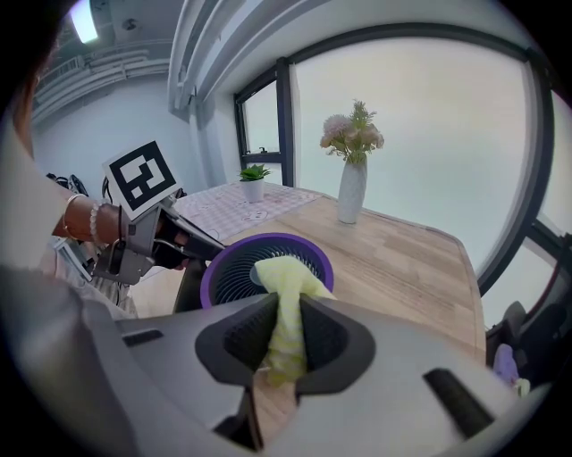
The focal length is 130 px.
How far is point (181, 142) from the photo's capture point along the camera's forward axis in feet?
5.571

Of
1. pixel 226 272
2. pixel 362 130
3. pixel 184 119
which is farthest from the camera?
pixel 184 119

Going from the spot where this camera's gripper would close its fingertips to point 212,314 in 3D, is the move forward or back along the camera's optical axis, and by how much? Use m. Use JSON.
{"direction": "back", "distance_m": 0.046}

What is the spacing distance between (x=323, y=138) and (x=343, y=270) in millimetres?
353

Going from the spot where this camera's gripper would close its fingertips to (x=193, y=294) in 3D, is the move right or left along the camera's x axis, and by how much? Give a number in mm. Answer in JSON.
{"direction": "left", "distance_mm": 102}

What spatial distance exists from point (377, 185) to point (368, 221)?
52.7 cm

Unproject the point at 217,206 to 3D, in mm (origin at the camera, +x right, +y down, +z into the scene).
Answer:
(-325, -96, 568)

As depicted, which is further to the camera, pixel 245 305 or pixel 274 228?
pixel 274 228

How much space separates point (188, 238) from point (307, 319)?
0.158 meters

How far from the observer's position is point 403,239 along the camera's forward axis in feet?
1.018

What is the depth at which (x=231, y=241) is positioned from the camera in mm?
342

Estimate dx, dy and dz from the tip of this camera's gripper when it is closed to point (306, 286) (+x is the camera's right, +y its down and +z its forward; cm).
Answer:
(2.1, -0.3, 0.2)

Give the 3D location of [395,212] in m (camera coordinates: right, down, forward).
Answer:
(0.671, -0.094, 0.719)

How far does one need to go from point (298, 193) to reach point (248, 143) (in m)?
1.490

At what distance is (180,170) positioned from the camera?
1.861 metres

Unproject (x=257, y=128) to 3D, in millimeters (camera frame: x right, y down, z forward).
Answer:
(-372, -1179, 1373)

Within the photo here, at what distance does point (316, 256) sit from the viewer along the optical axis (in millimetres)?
170

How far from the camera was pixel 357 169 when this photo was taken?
12.02 inches

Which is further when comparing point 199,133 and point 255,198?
point 199,133

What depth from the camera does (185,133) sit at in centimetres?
167.4

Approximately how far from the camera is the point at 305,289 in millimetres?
108

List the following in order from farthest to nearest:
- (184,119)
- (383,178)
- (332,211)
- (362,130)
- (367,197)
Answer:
(184,119) > (367,197) > (383,178) > (332,211) > (362,130)

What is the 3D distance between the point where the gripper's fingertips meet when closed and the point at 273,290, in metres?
0.010

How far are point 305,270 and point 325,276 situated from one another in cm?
3.6

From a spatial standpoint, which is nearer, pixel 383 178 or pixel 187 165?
pixel 383 178

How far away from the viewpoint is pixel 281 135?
3.435ft

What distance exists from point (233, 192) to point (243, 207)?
281 millimetres
